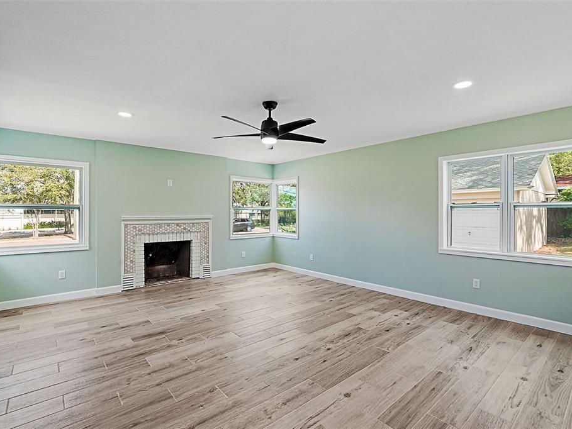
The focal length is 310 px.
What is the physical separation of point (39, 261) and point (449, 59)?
225 inches

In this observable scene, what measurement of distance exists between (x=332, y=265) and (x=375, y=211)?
1.42 m

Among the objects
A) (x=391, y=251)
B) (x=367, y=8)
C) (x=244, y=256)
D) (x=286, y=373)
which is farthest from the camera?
(x=244, y=256)

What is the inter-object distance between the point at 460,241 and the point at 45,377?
495 centimetres

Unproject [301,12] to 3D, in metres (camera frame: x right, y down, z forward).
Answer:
(0.09, -1.20, 1.83)

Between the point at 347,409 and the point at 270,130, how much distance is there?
100 inches

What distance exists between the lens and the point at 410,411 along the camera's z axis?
2132 mm

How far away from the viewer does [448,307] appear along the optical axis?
4335 millimetres

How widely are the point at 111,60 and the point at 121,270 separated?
390 centimetres

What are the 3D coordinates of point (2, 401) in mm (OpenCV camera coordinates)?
(-2053, 1357, 2220)

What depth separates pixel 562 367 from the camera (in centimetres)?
270

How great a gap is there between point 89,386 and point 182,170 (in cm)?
418

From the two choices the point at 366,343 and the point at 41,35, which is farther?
the point at 366,343

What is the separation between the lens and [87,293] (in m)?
4.93

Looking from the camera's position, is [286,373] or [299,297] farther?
[299,297]

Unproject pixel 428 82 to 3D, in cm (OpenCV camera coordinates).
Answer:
(130, -121, 282)

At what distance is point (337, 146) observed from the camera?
18.3 feet

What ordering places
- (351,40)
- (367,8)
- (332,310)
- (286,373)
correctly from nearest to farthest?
(367,8) → (351,40) → (286,373) → (332,310)

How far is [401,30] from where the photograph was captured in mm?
2015

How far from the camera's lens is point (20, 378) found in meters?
2.52

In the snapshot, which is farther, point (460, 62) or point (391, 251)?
point (391, 251)

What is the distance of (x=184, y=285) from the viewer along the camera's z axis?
5.67 meters

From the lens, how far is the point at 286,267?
7.04 metres
